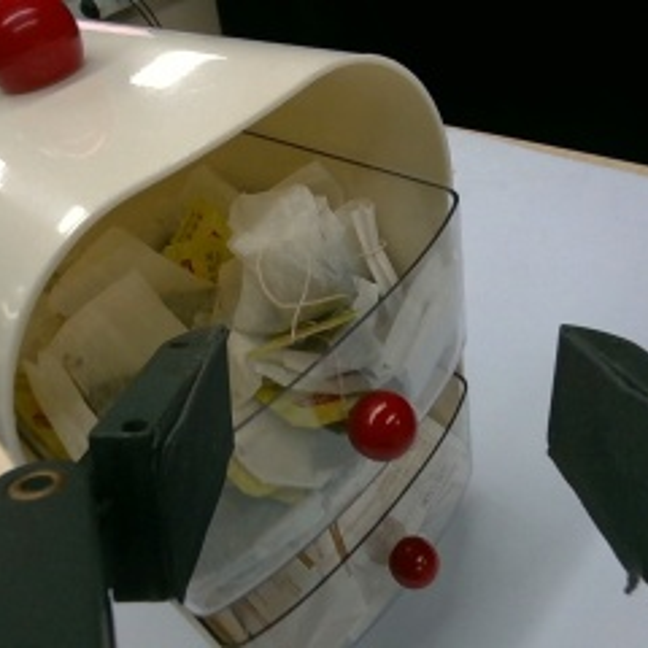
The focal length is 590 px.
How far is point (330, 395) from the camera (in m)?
0.15
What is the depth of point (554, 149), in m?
0.48
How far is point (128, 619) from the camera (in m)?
0.26
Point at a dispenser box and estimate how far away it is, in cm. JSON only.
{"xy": [301, 144], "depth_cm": 18.4}
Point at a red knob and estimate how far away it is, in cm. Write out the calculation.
Position in the image: (414, 560)
Edge pixels: (396, 545), (431, 579)
Apparent size = sqrt((431 - 396)**2 + (579 - 545)**2) = 49 px
Physical size ~ 1.6 cm
Depth = focal length * physical size / apparent size = 590 * 1.6 / 49 = 19.3 cm
